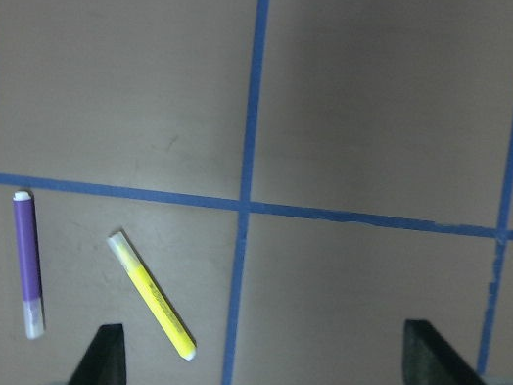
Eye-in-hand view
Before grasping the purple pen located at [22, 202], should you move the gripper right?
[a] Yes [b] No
[b]
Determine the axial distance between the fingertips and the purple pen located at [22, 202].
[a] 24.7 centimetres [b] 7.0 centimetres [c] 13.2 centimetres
[a]
